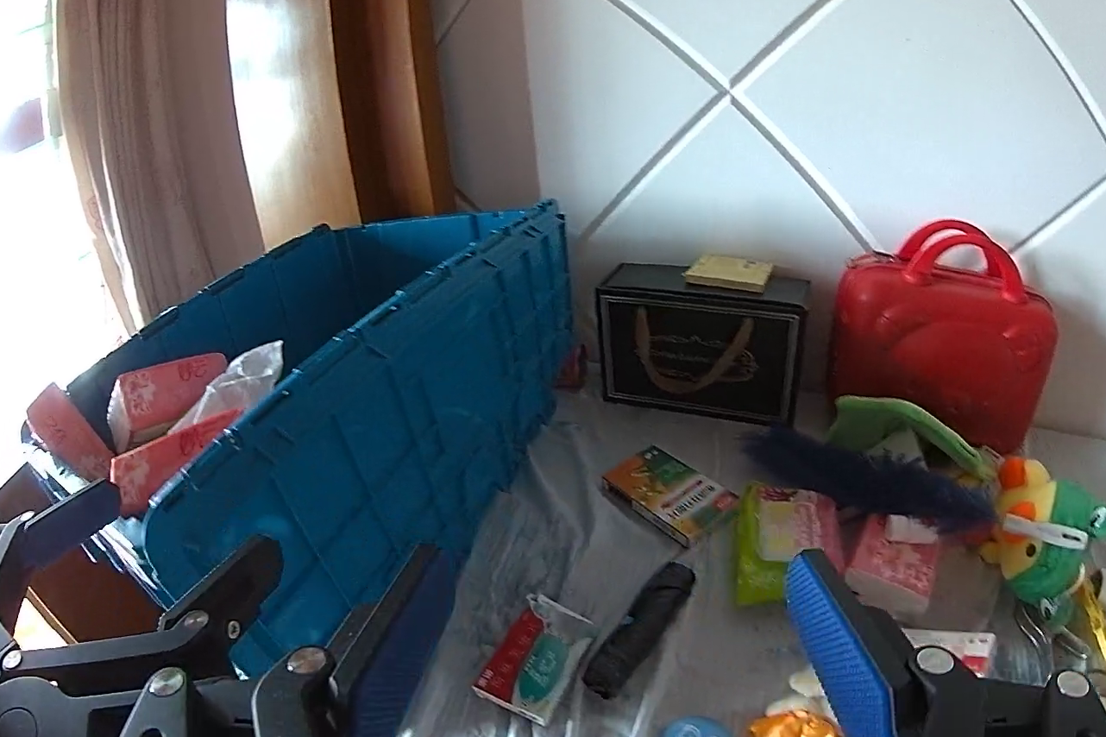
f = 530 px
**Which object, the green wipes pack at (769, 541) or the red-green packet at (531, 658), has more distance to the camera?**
The green wipes pack

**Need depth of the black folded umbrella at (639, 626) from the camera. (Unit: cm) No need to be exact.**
43 centimeters

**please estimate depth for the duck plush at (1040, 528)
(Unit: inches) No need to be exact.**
14 inches

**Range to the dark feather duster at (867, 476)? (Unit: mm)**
500 millimeters

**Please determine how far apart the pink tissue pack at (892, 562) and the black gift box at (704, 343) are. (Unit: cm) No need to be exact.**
36 centimeters

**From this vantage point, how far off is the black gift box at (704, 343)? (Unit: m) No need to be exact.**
0.67 meters

